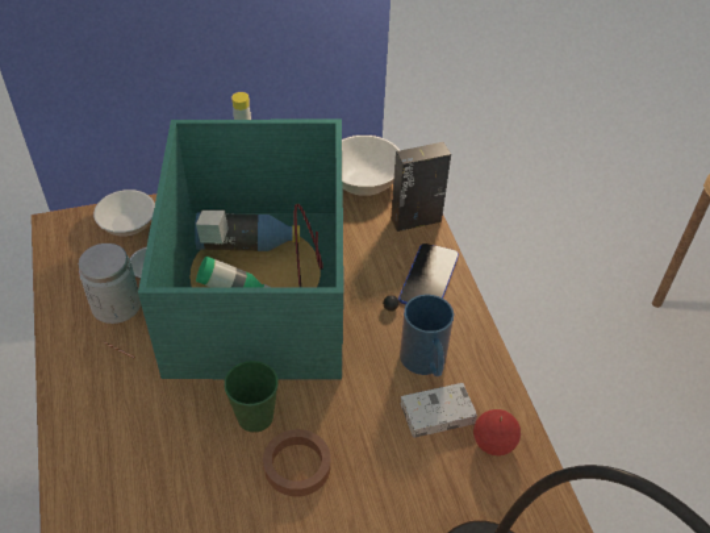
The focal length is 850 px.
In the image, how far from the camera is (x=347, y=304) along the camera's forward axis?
59.23 inches

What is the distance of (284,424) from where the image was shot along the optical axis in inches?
52.54

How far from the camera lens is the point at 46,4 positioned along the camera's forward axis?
160.5cm

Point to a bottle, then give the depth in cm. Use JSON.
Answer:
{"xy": [250, 233], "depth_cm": 152.1}

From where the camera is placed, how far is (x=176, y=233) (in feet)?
4.88

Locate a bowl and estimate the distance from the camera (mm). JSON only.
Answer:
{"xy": [124, 212], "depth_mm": 1643}

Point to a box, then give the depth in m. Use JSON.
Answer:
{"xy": [420, 186], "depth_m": 1.557}

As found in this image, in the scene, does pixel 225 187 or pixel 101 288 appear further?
pixel 225 187

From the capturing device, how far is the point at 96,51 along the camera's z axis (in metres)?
1.70

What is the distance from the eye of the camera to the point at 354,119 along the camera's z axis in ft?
6.57

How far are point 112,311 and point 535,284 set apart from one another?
138.3 cm

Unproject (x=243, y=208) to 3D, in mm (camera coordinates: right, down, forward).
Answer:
(-215, -112, 1642)

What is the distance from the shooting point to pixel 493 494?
4.142ft

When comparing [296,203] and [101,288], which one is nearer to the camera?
[101,288]

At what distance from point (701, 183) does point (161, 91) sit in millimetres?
1784

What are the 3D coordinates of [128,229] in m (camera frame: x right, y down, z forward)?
(-0.434, -0.071, 1.613)

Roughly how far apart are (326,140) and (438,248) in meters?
0.29

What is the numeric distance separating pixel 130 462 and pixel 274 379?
256 mm

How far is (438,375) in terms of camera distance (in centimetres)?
135.4

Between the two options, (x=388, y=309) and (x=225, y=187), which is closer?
(x=388, y=309)
